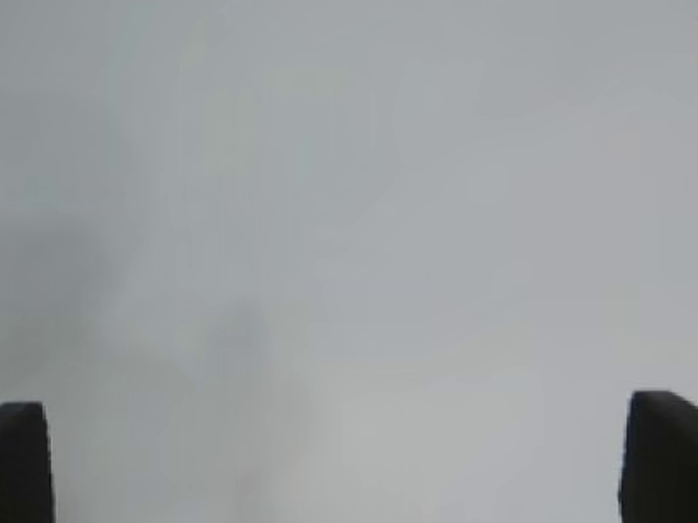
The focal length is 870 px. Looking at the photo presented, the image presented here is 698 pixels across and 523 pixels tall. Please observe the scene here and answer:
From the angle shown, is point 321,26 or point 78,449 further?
point 321,26

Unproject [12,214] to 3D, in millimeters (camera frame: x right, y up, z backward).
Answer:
(-163, 23, -419)

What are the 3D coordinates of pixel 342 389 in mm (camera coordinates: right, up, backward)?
(-3, -53, -359)

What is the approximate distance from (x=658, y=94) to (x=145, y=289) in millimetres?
285

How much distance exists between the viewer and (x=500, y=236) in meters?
0.409

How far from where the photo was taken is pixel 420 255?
402mm

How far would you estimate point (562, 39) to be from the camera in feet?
1.633

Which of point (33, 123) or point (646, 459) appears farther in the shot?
point (33, 123)

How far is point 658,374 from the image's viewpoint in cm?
36.2

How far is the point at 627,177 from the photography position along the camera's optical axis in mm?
431

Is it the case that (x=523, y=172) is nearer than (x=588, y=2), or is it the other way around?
(x=523, y=172)

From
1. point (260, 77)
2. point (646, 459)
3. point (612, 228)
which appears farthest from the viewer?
point (260, 77)

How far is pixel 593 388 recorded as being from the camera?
35.9 centimetres

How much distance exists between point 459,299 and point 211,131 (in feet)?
0.537

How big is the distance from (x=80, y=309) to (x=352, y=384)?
0.126 meters

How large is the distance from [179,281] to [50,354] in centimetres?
6.3

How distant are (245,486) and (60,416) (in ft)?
0.270

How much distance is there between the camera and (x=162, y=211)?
0.421 m

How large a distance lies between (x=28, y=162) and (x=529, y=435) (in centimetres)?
28.0

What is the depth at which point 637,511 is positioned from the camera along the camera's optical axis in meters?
0.119

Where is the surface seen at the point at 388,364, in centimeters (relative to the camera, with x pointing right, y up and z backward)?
(1.6, -4.3, -36.6)

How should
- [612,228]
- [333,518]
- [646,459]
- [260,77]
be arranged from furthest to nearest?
[260,77] → [612,228] → [333,518] → [646,459]

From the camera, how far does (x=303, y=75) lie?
1.586 ft
